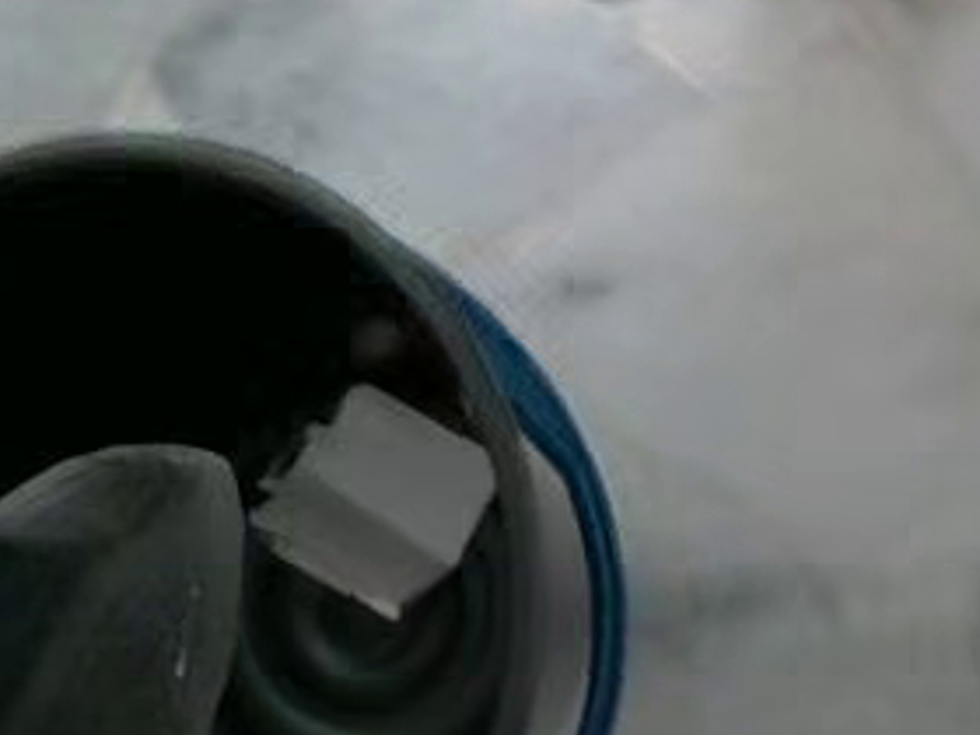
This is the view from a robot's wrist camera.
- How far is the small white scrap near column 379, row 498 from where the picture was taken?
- ~69.5 cm.
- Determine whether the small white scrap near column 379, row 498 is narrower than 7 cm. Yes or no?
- No.
